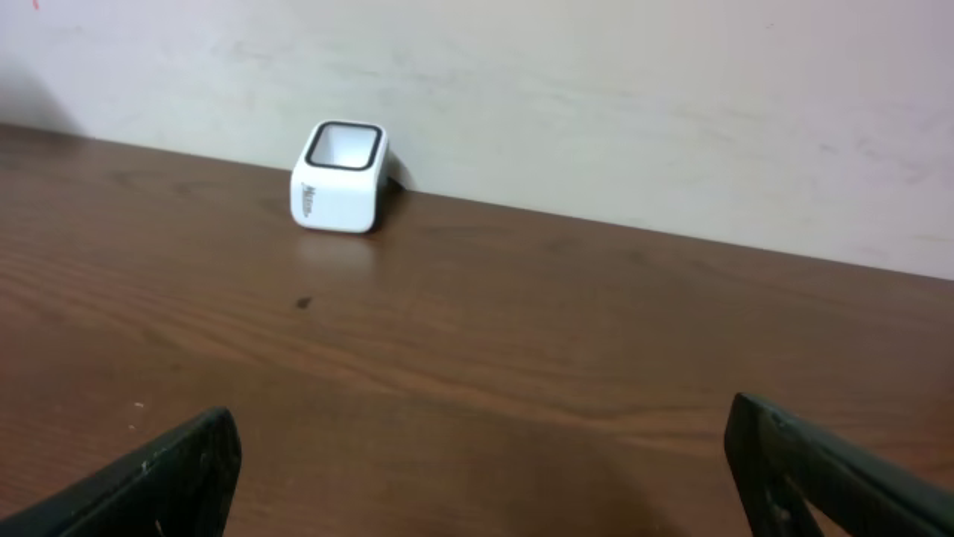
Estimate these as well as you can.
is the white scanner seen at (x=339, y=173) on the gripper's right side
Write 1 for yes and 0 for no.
0

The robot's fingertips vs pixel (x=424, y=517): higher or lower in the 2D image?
higher

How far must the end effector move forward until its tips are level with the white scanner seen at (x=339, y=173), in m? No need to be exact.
0.40 metres

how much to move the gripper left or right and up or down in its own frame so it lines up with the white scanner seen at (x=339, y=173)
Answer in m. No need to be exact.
left: 0.13 metres, down: 0.04 metres

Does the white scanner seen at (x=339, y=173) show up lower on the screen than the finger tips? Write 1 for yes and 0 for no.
0

